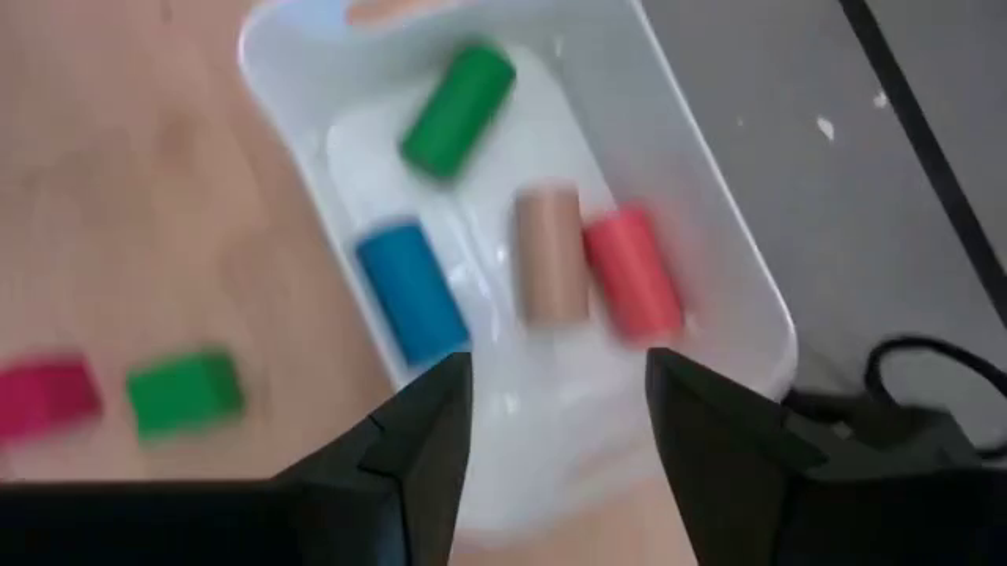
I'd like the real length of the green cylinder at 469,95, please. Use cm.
Roughly 6.4 centimeters at its longest.
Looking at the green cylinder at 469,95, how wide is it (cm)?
Roughly 2.7 centimeters.
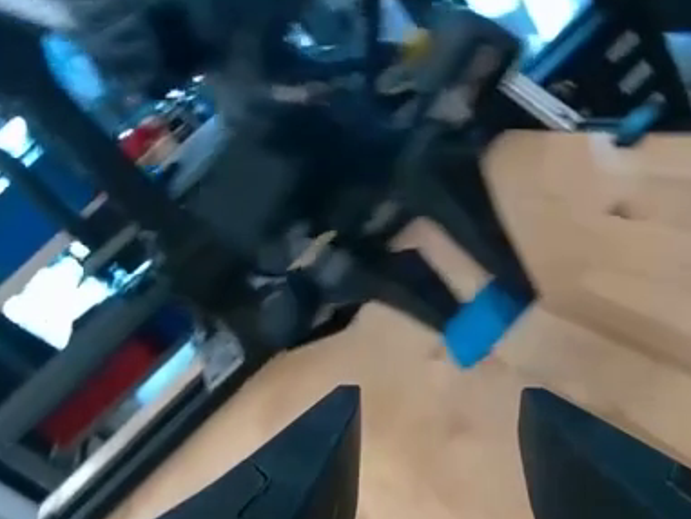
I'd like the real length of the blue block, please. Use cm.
Roughly 3.6 centimeters at its longest.
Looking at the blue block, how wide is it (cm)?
Roughly 2.2 centimeters.
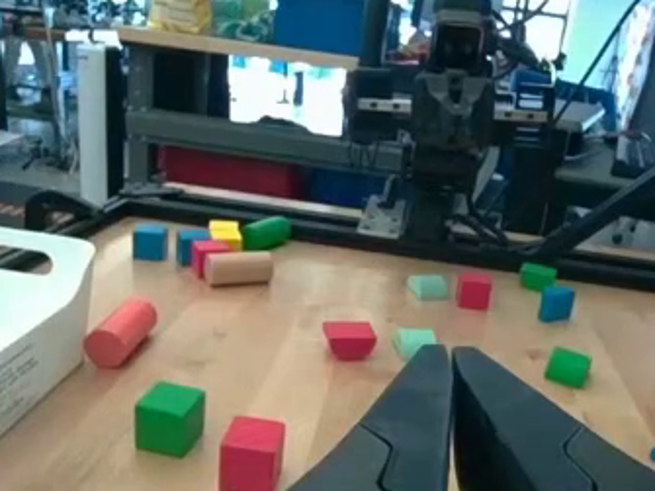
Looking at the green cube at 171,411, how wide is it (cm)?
Roughly 3.7 centimeters.
